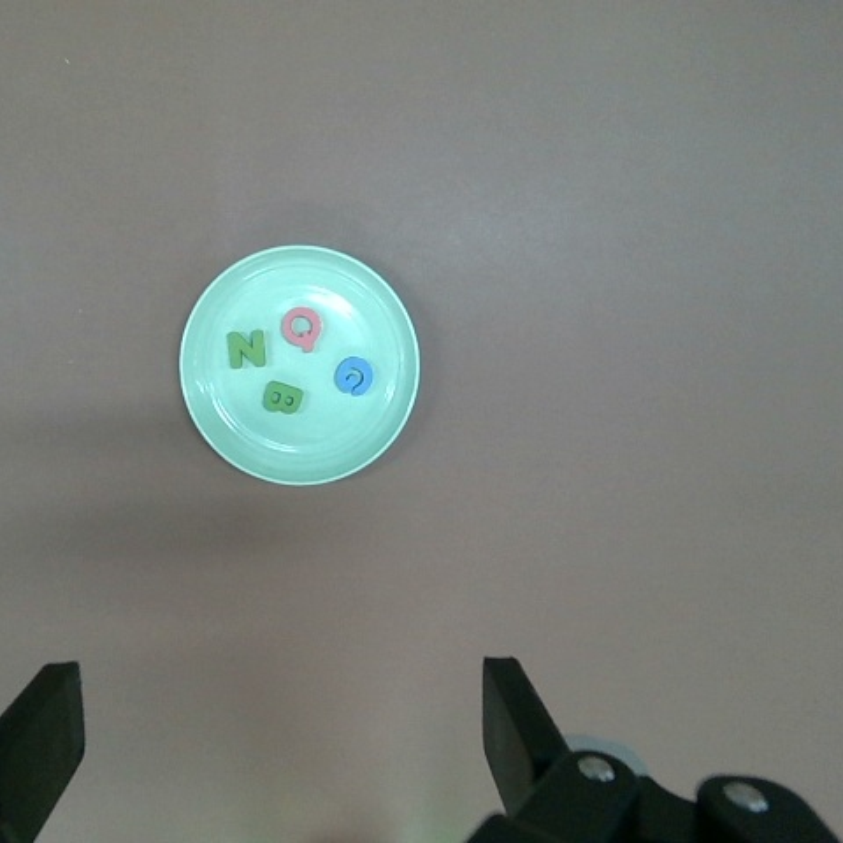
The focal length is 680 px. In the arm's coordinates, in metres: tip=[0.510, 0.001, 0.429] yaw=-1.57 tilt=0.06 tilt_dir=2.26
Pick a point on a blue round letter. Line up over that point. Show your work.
Blue round letter: pixel (357, 376)
Spot straight below the gripper: (331, 418)
Offset right in the picture ≈ 0.023 m
Offset up in the picture ≈ 0.036 m
Picture right, in the arm's axes = (cos(yaw), sin(yaw)) = (cos(-1.57), sin(-1.57)) = (0.001, -1.000)
Picture up, in the arm's axes = (-sin(yaw), cos(yaw)) = (1.000, 0.001)
Move = offset right · picture right + offset up · picture up = 0.023 · (0.001, -1.000) + 0.036 · (1.000, 0.001) = (0.036, -0.023) m
New position = tip + move = (0.510, 0.001) + (0.036, -0.023) = (0.546, -0.022) m
Length of the move = √(0.036² + (-0.023)²) = 0.043 m
Lined up before the move (within 0.02 m)? 0.043 ≥ 0.02, so no
